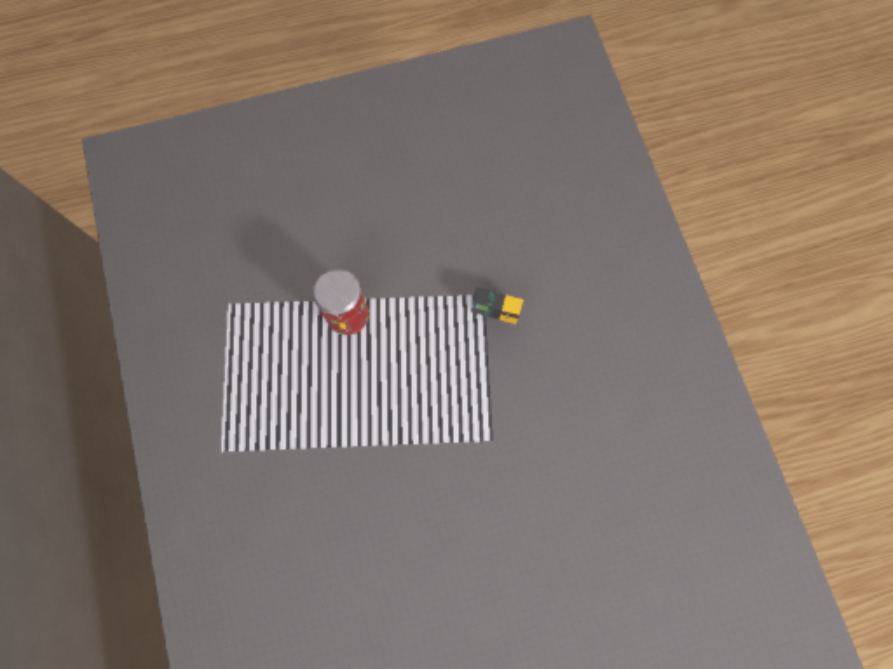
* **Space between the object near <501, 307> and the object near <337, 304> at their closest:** 6.2 inches
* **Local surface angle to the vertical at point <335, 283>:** 90 deg
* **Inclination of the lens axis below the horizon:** 75 deg
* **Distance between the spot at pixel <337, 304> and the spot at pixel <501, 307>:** 9.5 inches
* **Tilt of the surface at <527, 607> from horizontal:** 0 deg
